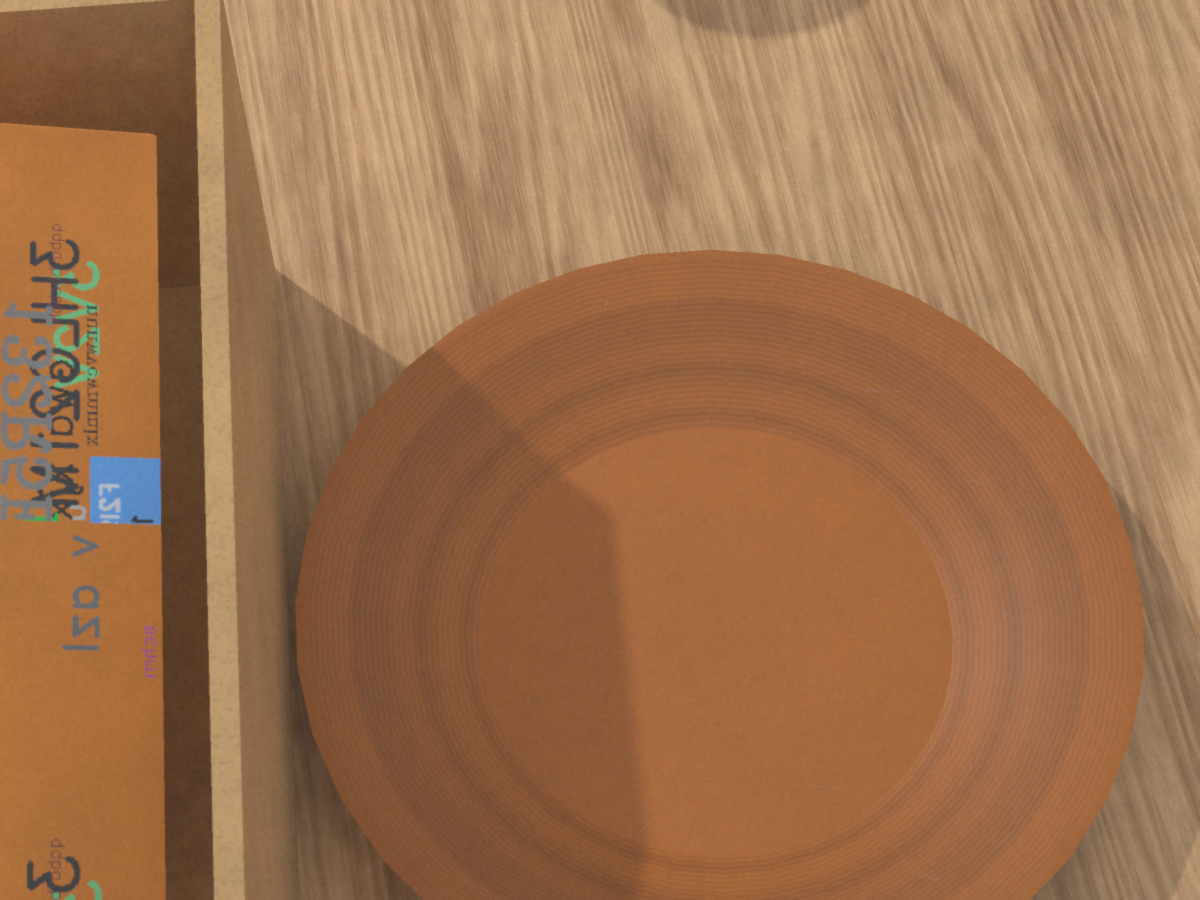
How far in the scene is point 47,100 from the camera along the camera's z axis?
0.621m

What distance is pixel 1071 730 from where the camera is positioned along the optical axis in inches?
24.34

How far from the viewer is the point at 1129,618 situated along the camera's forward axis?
628mm

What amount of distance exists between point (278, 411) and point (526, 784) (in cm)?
12.1

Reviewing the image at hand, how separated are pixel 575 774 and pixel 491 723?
0.024 metres

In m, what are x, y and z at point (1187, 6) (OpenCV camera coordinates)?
(0.167, -0.126, 0.746)

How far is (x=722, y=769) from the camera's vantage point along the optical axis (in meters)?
0.627

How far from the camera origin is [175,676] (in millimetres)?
639

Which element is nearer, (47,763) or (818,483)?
(47,763)

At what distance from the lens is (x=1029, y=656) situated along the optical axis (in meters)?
0.633

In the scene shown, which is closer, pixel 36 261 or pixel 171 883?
pixel 36 261

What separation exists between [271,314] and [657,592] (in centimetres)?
12.4

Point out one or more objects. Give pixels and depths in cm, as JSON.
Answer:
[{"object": "plate", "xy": [718, 600], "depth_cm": 64.9}]

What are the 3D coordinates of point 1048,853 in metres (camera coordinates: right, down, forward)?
(0.102, 0.092, 0.599)

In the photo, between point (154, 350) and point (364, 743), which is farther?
point (364, 743)

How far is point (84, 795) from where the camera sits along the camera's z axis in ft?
1.703

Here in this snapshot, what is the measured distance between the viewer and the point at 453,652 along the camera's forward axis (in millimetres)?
639

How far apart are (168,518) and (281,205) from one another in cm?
10.0
